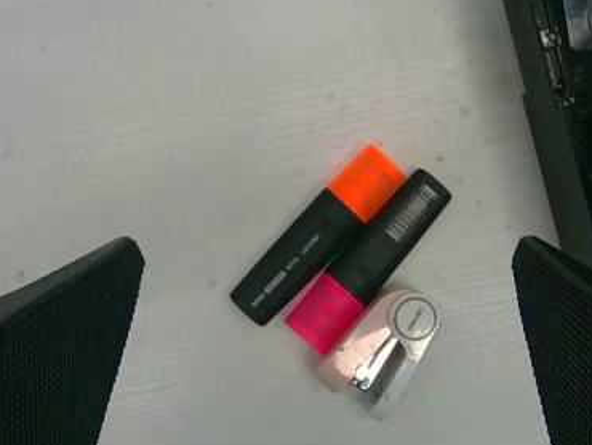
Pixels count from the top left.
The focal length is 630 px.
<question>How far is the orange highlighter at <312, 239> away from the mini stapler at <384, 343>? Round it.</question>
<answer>roughly 6 cm</answer>
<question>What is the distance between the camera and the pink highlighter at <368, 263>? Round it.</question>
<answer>roughly 31 cm</answer>
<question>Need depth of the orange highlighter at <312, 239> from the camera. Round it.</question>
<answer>roughly 31 cm</answer>
